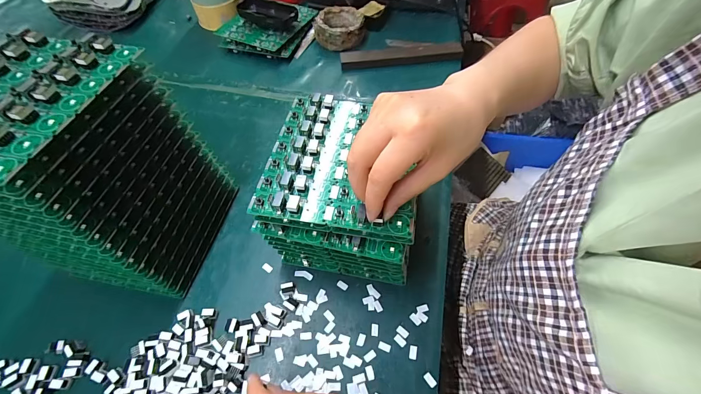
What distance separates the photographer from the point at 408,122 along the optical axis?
0.196m

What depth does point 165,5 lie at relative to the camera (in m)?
0.659

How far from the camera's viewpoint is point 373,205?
229mm

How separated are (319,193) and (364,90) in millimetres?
299

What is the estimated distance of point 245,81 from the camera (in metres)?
0.530

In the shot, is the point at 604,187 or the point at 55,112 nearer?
the point at 604,187

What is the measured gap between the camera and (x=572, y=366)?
0.189 metres

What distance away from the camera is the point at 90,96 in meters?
0.233

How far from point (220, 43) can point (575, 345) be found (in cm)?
64.5

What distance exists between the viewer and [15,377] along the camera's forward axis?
0.285 metres

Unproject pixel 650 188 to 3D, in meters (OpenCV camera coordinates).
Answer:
(0.170, -0.005, 0.179)

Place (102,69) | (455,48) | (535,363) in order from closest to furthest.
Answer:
(535,363)
(102,69)
(455,48)

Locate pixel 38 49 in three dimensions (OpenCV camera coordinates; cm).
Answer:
(-26.8, -12.7, 27.2)

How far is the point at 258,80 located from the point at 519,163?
101.6cm

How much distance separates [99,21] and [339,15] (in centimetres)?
45.7

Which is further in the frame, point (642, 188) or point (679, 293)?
point (642, 188)

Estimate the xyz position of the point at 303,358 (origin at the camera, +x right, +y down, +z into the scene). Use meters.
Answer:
(-0.044, 0.151, 0.296)

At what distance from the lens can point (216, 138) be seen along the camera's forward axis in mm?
454

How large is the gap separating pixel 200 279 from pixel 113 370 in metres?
0.102

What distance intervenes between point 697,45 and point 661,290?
0.146 meters

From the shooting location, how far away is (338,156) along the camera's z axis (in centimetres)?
29.6

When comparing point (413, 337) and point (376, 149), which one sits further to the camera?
point (413, 337)

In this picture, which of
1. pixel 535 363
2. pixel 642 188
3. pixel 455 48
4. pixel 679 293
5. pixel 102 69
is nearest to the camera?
pixel 679 293
